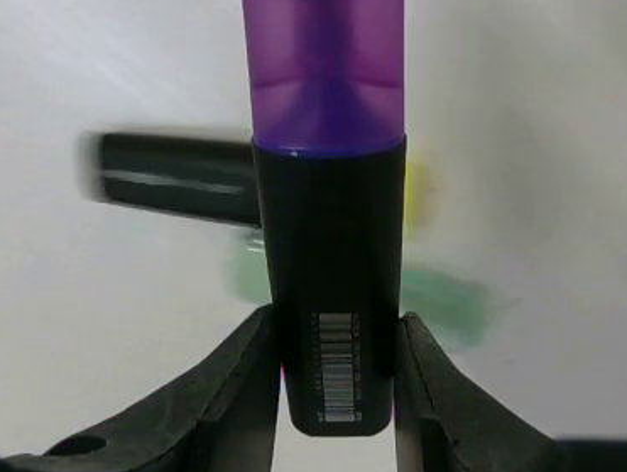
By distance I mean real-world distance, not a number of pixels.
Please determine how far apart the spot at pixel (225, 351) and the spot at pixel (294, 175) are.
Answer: 3.3 cm
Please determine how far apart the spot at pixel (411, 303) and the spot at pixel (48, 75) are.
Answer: 13.9 cm
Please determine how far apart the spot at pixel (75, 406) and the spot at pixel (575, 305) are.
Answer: 20.2 cm
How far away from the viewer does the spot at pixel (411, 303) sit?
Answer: 21.8 cm
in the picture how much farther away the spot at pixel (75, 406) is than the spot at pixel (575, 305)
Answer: 7.6 cm
